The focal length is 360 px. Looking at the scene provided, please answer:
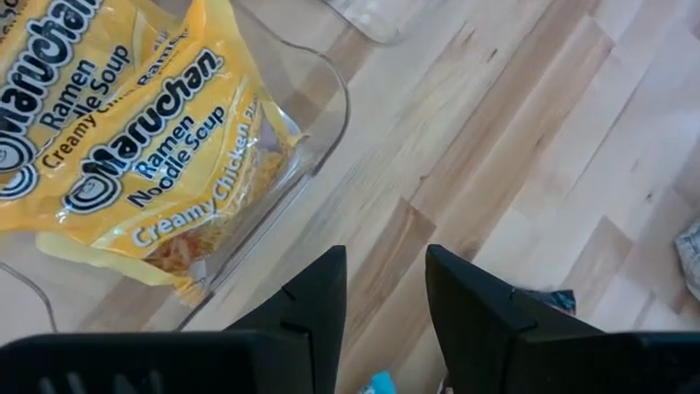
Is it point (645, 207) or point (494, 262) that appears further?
point (645, 207)

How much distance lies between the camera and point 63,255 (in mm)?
152

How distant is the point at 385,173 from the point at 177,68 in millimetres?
169

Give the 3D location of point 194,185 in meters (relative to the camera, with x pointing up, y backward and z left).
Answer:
(0.008, -0.180, 0.081)

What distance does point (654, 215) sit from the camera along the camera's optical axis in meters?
0.35

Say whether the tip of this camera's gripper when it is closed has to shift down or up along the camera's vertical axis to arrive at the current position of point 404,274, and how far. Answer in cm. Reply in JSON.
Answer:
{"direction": "down", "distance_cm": 4.0}

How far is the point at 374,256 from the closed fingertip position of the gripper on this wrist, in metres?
0.17

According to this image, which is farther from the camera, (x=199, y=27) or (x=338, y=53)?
(x=338, y=53)

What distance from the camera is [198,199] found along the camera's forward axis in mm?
182

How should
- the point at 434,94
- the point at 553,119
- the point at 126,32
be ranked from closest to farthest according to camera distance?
1. the point at 126,32
2. the point at 434,94
3. the point at 553,119

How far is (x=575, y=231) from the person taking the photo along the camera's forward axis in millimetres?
329

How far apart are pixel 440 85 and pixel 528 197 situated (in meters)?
0.13

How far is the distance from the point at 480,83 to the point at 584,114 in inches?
4.50

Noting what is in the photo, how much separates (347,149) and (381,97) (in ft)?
0.17

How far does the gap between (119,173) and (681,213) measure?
1.594 feet

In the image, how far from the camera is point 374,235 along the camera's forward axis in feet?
0.93

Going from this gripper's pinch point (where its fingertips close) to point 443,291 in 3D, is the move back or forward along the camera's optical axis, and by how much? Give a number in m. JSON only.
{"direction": "back", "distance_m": 0.021}

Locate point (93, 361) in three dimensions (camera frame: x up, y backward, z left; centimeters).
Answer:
(-1.6, -3.5, 2.6)

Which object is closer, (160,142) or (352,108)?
(160,142)

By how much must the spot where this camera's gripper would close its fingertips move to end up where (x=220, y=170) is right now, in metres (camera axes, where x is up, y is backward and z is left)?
(0.036, -0.081, 0.082)

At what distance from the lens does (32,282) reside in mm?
224

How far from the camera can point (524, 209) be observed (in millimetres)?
317

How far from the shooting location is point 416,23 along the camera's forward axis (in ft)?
0.99

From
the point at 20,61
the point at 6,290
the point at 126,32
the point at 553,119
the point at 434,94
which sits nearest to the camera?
the point at 20,61

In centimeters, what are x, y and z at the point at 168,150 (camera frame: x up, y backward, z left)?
(2.4, -16.8, 8.8)

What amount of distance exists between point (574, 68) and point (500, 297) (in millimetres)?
356

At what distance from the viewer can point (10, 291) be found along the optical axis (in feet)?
0.73
